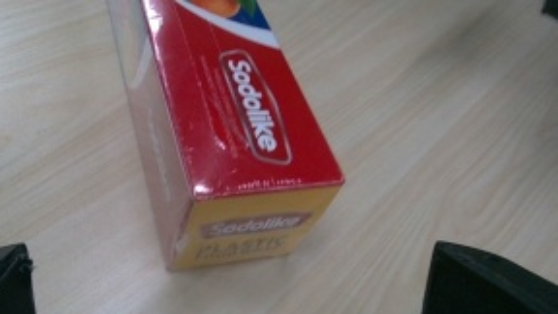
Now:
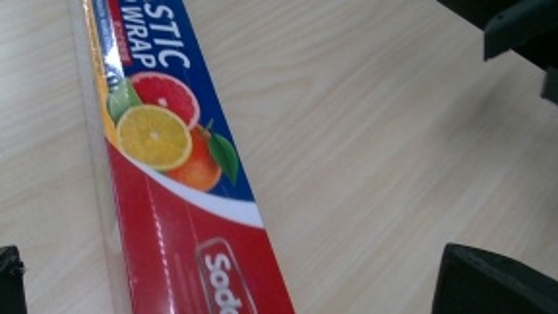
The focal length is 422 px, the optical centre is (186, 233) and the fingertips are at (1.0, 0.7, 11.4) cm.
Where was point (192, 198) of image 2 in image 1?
[215, 21]
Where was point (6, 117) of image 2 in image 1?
out of view
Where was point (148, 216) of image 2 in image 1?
[175, 27]
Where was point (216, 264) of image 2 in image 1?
[238, 67]
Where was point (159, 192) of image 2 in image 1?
[185, 13]
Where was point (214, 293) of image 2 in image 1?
[236, 86]
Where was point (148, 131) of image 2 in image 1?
out of view
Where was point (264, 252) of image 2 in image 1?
[280, 64]
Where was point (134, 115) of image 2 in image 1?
out of view
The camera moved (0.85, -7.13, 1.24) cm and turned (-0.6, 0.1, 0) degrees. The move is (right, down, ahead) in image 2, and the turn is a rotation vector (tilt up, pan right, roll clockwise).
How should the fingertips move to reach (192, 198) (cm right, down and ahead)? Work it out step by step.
In image 1: (215, 21)
Lens distortion: small
Without the rotation = (215, 21) rotated by (0.6, -0.1, 0) degrees = (214, 15)
Parallax in y = 15 − 198 = -183 px
Pixels from centre = 15 − 233 = -218 px
Depth = (focal length × move down − pixels from centre × move ahead) / parallax = (422 × (-7.13) − (-218) × 1.24) / (-183) = (-3008.86 − (-270.32)) / (-183) = -2738.54 / (-183) = 15.0 cm
Right of the camera = (x − centre x) × depth / focal length = (192 − 186) × 15.0 / 422 = 0.2 cm
Down from the camera = (y − centre y) × depth / focal length = (198 − 233) × 15.0 / 422 = -1.2 cm
Offset = (right, down, depth) − fingertips = (0.2, -1.2, 15.0) − (1.0, 0.7, 11.4) = (-0.8, -1.9, 3.6) cm
If I closed now, would that point be between the fingertips? no
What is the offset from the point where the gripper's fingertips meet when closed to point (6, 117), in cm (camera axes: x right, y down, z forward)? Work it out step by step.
In image 1: out of view, so can't triangulate
Depth ≈ 21.9 cm
Right of the camera = (x − centre x) × depth / focal length = (6 − 186) × 21.9 / 422 = -9.3 cm
Down from the camera = (y − centre y) × depth / focal length = (117 − 233) × 21.9 / 422 = -6.0 cm
Offset = (right, down, depth) − fingertips = (-9.3, -6.0, 21.9) − (1.0, 0.7, 11.4) = (-10.3, -6.7, 10.5) cm
If I closed now, would that point be between the fingertips? no
